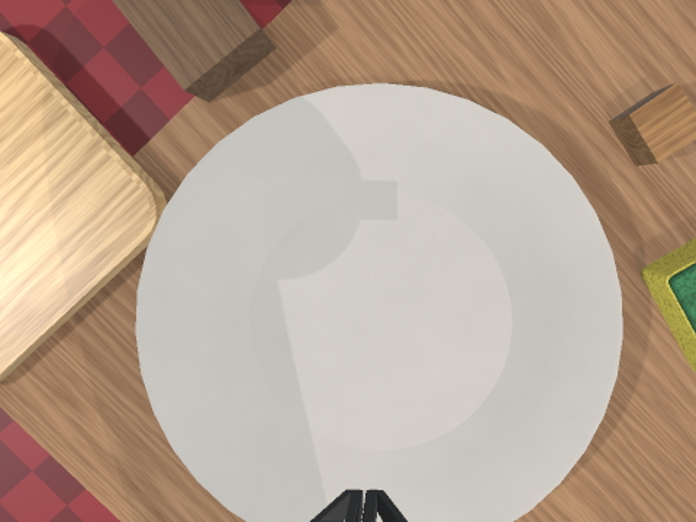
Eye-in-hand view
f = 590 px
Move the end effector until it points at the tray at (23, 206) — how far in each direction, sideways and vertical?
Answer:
Translate 183 millimetres left and 60 millimetres up.
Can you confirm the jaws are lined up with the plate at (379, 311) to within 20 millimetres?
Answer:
Yes
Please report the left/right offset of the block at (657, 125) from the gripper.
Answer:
Best guess: 124 millimetres right.
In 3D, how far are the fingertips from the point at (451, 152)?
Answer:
Distance is 184 millimetres.
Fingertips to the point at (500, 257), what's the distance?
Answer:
About 181 millimetres straight-line.
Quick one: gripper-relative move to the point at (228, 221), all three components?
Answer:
You'd move 78 millimetres left, 53 millimetres up and 158 millimetres forward.
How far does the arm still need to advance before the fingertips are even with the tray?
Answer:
Around 166 millimetres forward.
